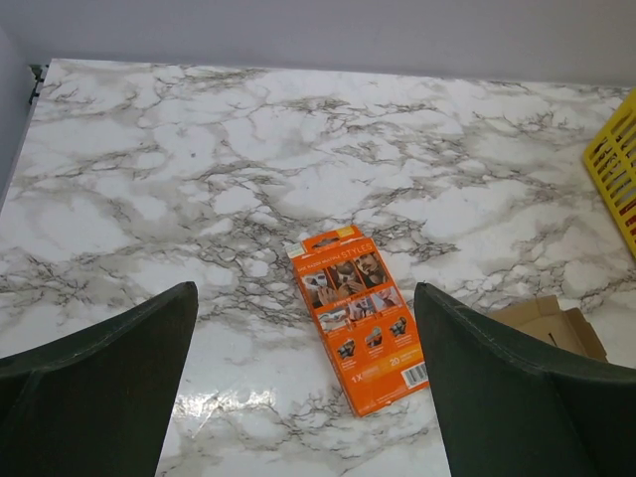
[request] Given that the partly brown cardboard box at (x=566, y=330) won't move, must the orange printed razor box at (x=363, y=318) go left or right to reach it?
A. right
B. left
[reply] A. right
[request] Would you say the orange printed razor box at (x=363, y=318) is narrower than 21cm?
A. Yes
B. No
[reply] A. Yes
